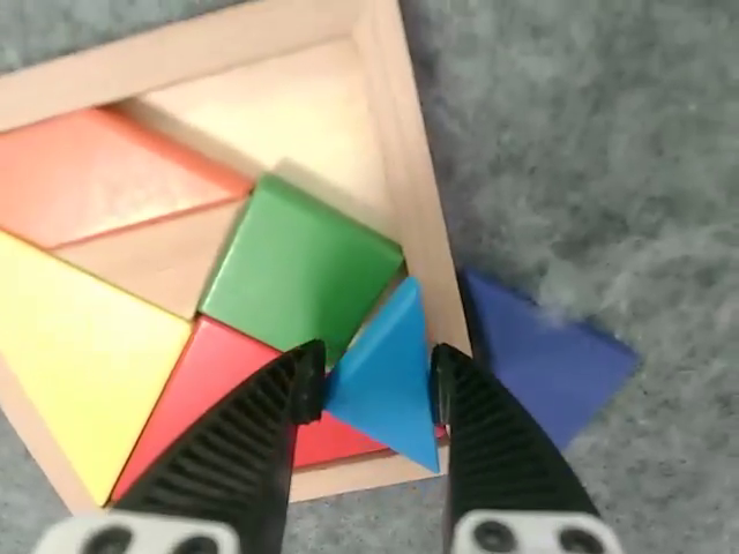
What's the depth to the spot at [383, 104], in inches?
roughly 4.5 in

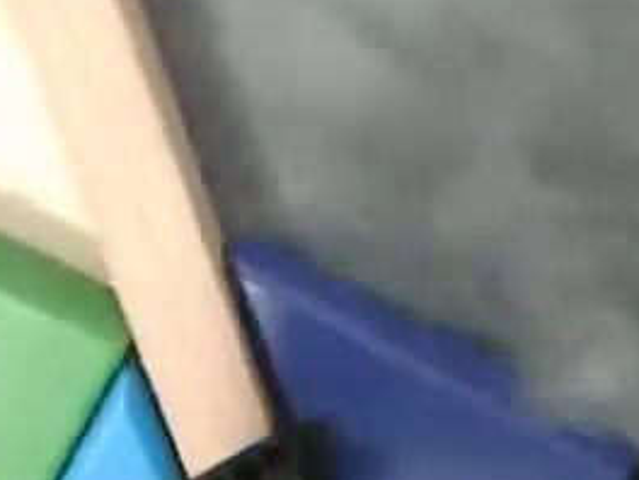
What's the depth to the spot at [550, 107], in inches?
roughly 4.6 in

